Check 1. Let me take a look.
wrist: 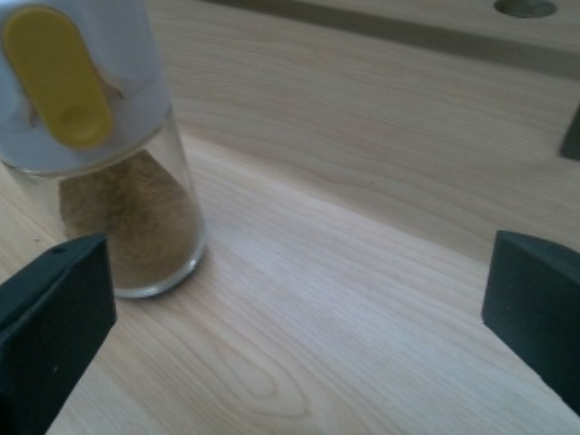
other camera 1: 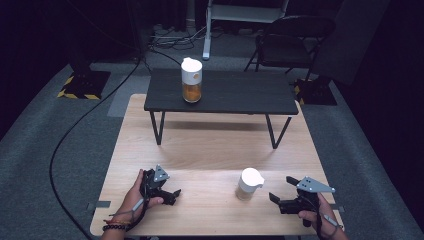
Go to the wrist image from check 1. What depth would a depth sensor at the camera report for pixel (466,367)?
169 millimeters
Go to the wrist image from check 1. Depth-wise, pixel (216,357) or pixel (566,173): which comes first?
pixel (216,357)
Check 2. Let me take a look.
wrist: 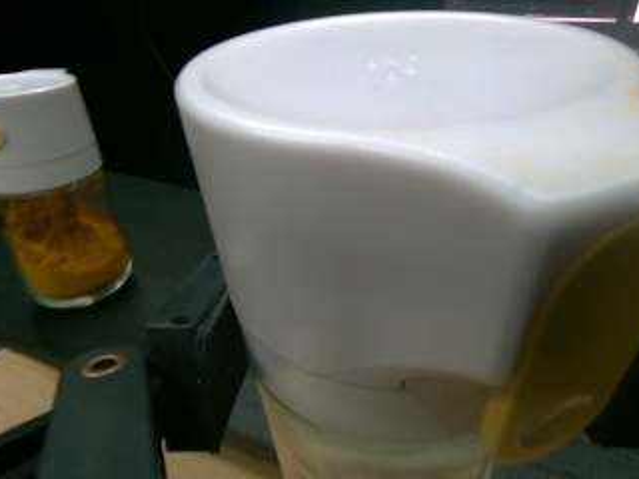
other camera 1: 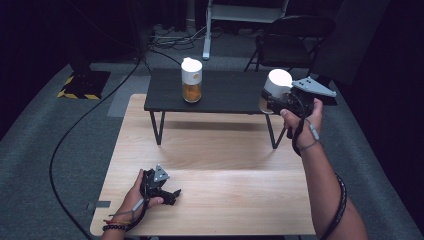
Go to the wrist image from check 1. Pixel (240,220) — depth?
226 millimeters
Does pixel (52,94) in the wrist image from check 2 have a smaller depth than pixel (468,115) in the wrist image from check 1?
yes
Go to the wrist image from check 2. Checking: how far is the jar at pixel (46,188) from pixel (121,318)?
79 millimeters
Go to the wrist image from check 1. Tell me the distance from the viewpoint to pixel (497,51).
346 millimeters
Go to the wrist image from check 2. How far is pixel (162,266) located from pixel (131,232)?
59 millimeters
